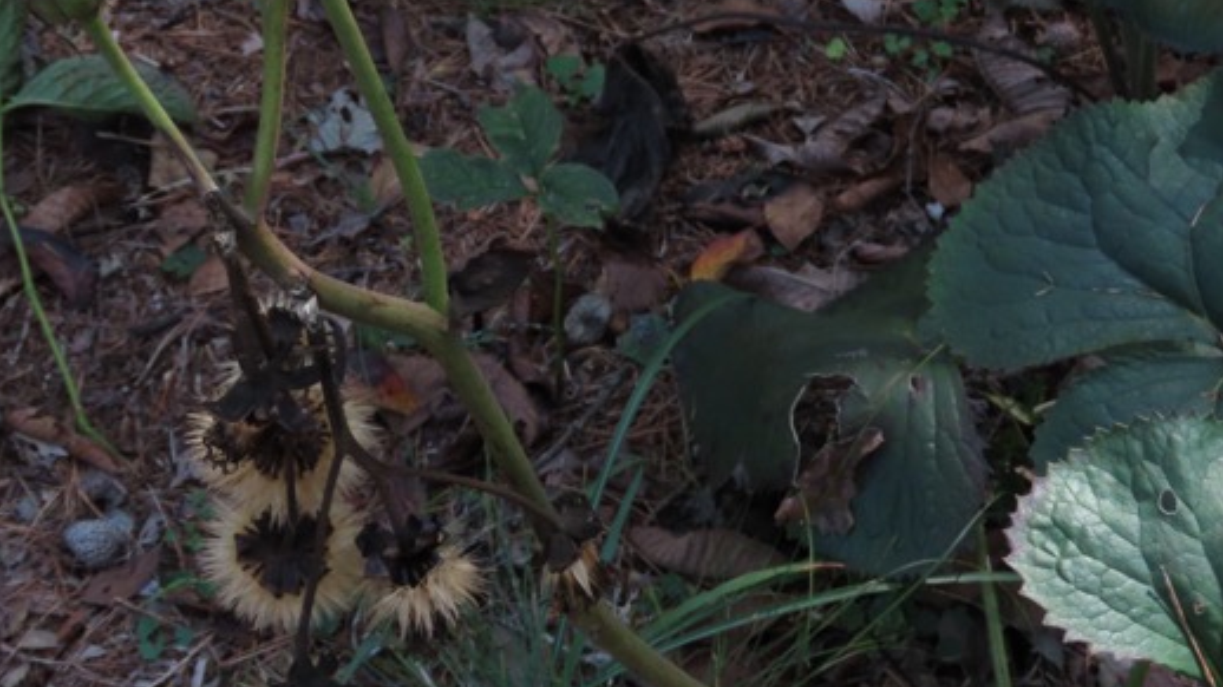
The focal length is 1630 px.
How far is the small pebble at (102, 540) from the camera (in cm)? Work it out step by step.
Edge pixels: (63, 549), (135, 530)
Physical size ≈ 10.6 cm
Apparent size = √((135 − 63)² + (549 − 530)²) = 74 px
Depth = focal length × physical size / apparent size = 1630 × 10.6 / 74 = 233.5 cm
